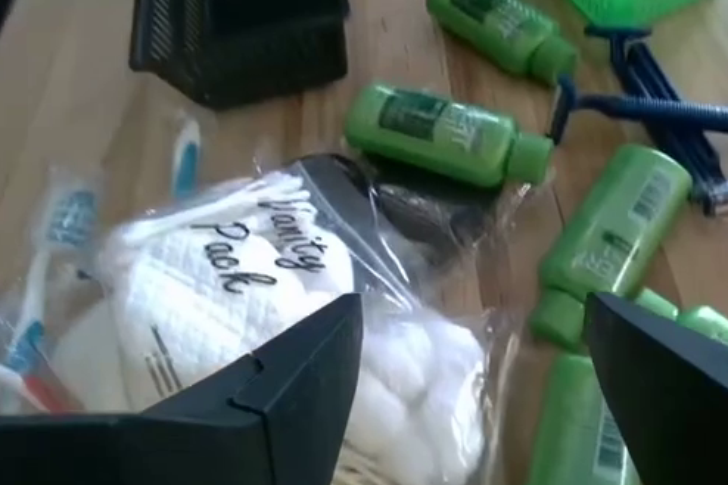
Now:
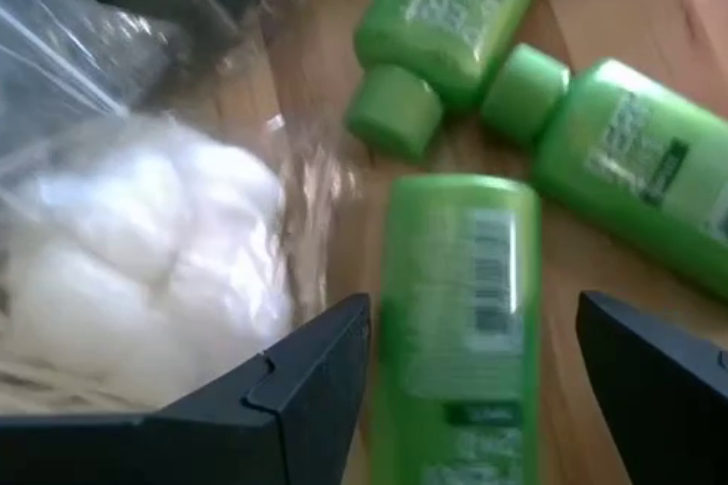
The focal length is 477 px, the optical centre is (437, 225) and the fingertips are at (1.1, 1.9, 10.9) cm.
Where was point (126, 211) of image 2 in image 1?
[401, 358]
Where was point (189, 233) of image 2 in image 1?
[434, 377]
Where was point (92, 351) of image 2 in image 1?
[374, 440]
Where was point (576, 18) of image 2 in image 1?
[685, 269]
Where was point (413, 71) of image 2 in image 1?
[574, 297]
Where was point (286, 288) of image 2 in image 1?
[482, 423]
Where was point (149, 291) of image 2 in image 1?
[408, 408]
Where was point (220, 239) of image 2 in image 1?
[449, 382]
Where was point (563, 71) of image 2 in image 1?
[674, 309]
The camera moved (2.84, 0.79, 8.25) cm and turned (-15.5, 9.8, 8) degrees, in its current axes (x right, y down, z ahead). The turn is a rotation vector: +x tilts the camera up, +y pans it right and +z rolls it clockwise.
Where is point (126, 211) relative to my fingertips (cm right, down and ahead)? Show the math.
Match in image 1: (401, 358)
Lens distortion: small
Corrected for the turn = (401, 358) rotated by (15.5, -9.8, -8) degrees = (330, 237)
Disparity in x = 330 - 126 = 204 px
Pixels from centre = 330 - 437 = -107 px
Depth = (focal length * move right - pixels from centre * move ahead) / disparity = (477 * 2.84 - (-107) * 8.25) / 204 = (1354.68 - (-882.75)) / 204 = 2237.43 / 204 = 11.0 cm
Right of the camera = (x - centre x) * depth / focal length = (126 - 437) * 11.0 / 477 = -7.2 cm
Down from the camera = (y - centre y) * depth / focal length = (211 - 225) * 11.0 / 477 = -0.3 cm
Offset = (right, down, depth) - fingertips = (-7.2, -0.3, 11.0) - (1.1, 1.9, 10.9) = (-8.3, -2.2, 0.1) cm
Between the fingers? no
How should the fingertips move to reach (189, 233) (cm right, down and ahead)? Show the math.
Match in image 1: (434, 377)
Lens distortion: small
Corrected for the turn = (434, 377) rotated by (15.5, -9.8, -8) degrees = (365, 249)
Disparity in x = 365 - 189 = 176 px
Pixels from centre = 365 - 437 = -72 px
Depth = (focal length * move right - pixels from centre * move ahead) / disparity = (477 * 2.84 - (-72) * 8.25) / 176 = (1354.68 - (-594)) / 176 = 1948.68 / 176 = 11.1 cm
Right of the camera = (x - centre x) * depth / focal length = (189 - 437) * 11.1 / 477 = -5.8 cm
Down from the camera = (y - centre y) * depth / focal length = (233 - 225) * 11.1 / 477 = 0.2 cm
Offset = (right, down, depth) - fingertips = (-5.8, 0.2, 11.1) - (1.1, 1.9, 10.9) = (-6.9, -1.7, 0.2) cm
Between the fingers? no
